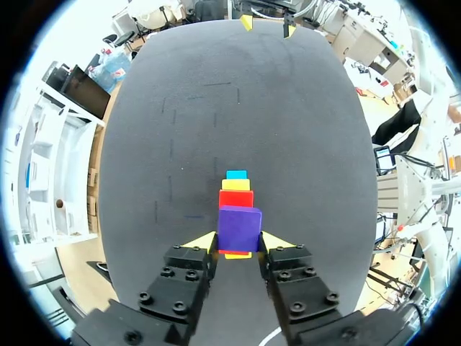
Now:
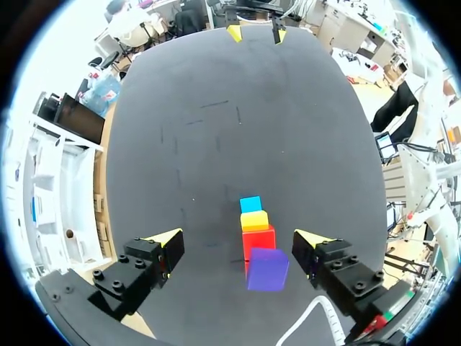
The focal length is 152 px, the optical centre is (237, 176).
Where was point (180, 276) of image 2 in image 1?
[157, 248]
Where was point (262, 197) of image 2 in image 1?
[249, 172]
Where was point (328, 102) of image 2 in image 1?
[328, 99]
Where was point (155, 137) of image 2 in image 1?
[156, 108]
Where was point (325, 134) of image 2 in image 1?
[322, 127]
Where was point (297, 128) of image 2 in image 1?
[294, 117]
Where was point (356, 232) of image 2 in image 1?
[343, 230]
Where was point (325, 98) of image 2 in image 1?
[326, 95]
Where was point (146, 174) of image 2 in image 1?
[141, 141]
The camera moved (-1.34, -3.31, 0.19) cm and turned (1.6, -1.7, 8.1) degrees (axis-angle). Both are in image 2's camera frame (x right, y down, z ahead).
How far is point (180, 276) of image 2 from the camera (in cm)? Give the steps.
In image 1: (157, 248)
Lens distortion: too large to triangulate
Depth by eye ≈ 23.9 cm
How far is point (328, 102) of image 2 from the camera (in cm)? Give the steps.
In image 1: (328, 99)
Lens distortion: too large to triangulate
Depth by eye ≈ 27.8 cm
